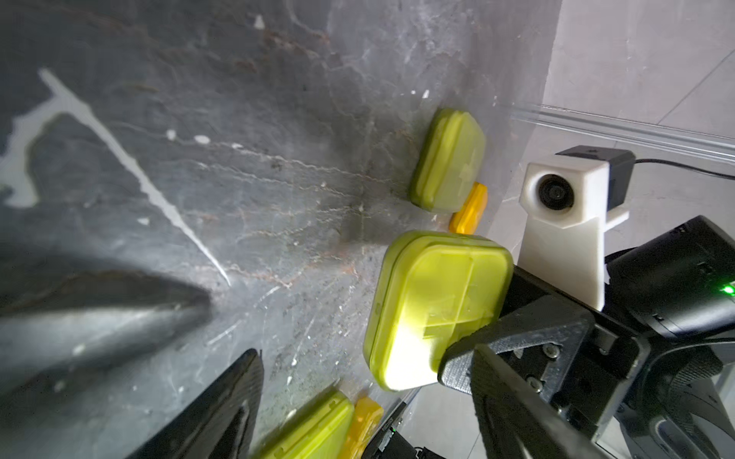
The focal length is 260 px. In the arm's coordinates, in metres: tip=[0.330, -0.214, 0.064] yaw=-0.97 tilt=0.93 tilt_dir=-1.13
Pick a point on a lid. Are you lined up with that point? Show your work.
Lid: pixel (445, 274)
Going straight down, the gripper lands at: (281, 296)
Offset right in the image: about 0.045 m
Offset up in the image: about 0.012 m
Image right, in the arm's axes = (cos(yaw), sin(yaw)) = (cos(-0.97), sin(-0.97)) = (0.565, -0.825)
Image up, in the arm's axes = (-sin(yaw), cos(yaw)) = (0.825, 0.565)
Move = offset right * image right + offset up * image up = 0.045 * (0.565, -0.825) + 0.012 * (0.825, 0.565) = (0.035, -0.030) m
Goal = tip + move = (0.330, -0.214) + (0.035, -0.030) = (0.365, -0.244) m
Length of the move = sqrt(0.035^2 + (-0.030)^2) = 0.046 m
Lined up (within 0.02 m)? 0.046 >= 0.02, so no
